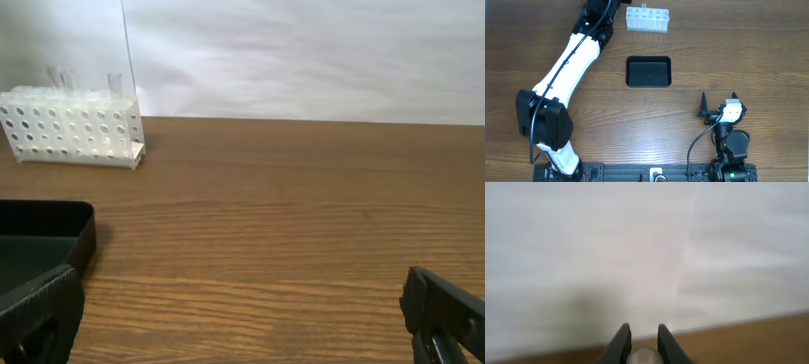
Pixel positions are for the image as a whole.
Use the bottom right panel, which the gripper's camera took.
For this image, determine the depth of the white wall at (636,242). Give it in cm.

27.8cm

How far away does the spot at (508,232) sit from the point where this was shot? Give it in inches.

9.0in

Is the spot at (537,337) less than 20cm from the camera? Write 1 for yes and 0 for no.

0

